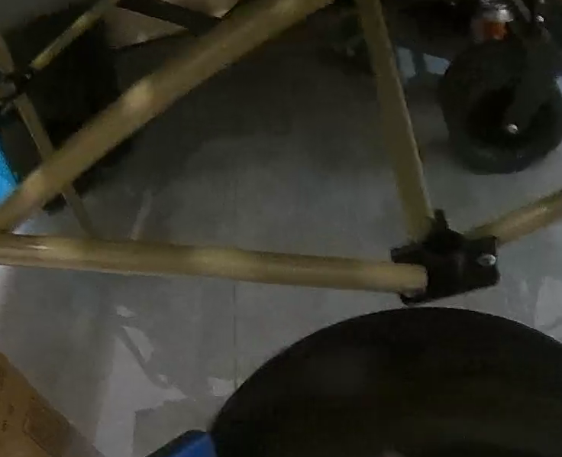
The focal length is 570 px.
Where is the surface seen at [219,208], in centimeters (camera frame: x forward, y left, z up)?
(84.5, 9.2, 3.1)

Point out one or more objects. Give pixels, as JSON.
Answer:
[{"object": "black bin", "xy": [424, 388]}]

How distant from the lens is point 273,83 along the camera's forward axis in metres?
1.099

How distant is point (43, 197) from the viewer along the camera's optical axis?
0.747 ft

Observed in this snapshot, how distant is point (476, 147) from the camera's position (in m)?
0.731

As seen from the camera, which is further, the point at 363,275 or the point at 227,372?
the point at 227,372

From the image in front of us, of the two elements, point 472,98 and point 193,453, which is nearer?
point 193,453

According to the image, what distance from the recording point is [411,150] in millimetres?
292

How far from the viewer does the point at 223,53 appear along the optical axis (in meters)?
0.191

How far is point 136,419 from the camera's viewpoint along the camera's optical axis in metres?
0.613

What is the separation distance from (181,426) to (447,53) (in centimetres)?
82.5

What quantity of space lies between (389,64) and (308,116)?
0.666 m

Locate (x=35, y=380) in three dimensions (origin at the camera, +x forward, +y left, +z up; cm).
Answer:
(69.2, 33.4, -18.8)

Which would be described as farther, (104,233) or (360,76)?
(360,76)

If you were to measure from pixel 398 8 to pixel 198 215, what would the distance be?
2.136 ft

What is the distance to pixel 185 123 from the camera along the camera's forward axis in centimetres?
106.3

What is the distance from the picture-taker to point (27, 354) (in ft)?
2.400

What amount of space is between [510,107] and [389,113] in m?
0.449
